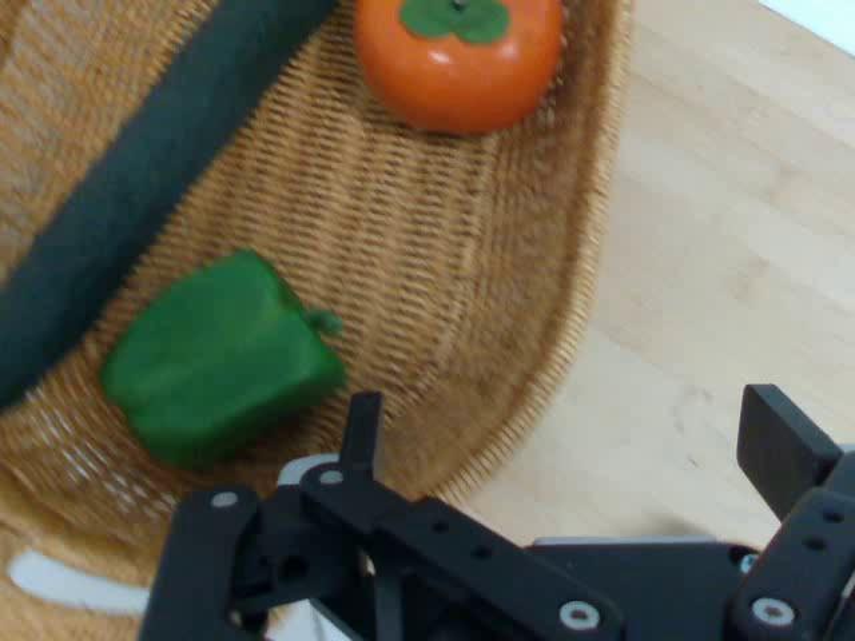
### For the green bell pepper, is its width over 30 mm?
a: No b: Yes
b: Yes

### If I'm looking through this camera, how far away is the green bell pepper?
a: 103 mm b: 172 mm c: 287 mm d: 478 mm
c: 287 mm

